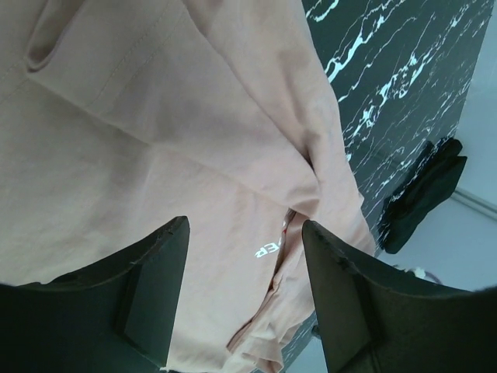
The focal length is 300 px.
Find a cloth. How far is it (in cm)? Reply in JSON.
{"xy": [436, 175], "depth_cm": 66.5}
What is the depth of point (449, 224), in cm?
83.6
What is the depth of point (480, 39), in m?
0.450
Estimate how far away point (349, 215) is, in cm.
39.7
